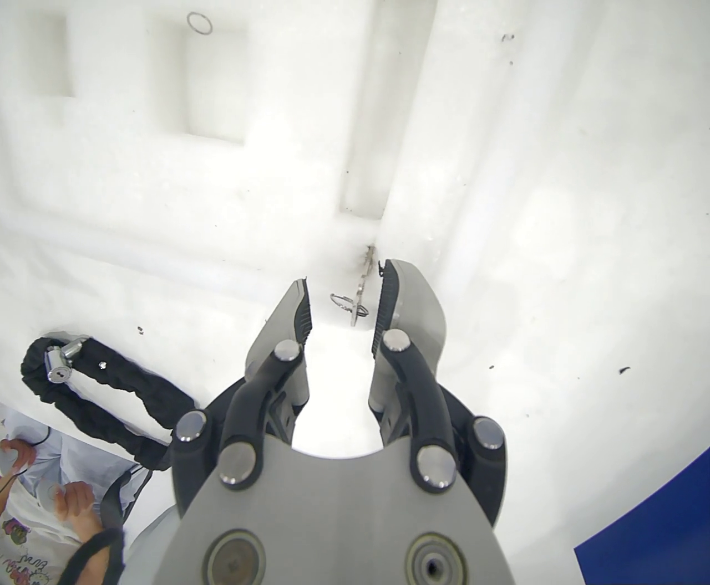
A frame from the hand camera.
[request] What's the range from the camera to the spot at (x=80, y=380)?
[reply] 30.9 centimeters
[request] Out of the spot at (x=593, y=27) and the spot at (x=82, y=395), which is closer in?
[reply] The spot at (x=593, y=27)
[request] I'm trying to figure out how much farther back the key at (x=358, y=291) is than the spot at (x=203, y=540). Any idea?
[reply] 13.9 centimeters
